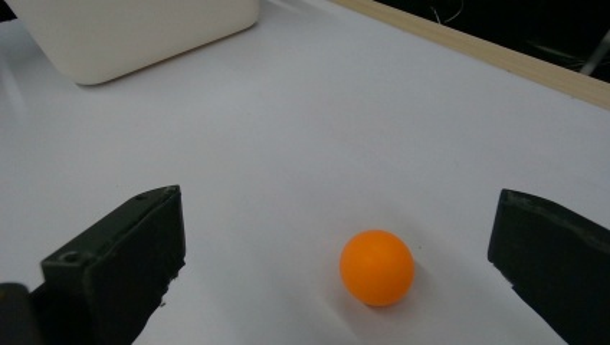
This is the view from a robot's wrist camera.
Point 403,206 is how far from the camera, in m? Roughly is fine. 0.23 m
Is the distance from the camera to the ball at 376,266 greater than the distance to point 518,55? no
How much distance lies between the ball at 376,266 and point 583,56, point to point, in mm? 1564 mm
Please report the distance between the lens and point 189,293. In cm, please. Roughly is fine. 19 cm
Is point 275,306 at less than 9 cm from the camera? no
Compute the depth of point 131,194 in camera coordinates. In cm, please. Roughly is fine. 24 cm
